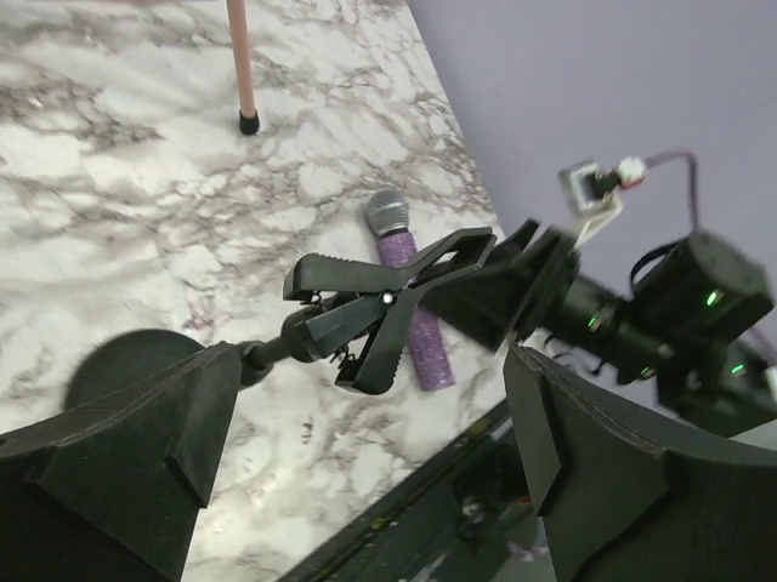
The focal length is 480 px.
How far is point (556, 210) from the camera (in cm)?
79.4
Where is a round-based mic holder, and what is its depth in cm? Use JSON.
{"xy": [139, 354], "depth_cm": 33.2}
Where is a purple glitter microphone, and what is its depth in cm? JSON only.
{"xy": [386, 212], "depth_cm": 54.6}
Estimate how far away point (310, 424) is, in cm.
42.6
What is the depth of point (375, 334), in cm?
15.7
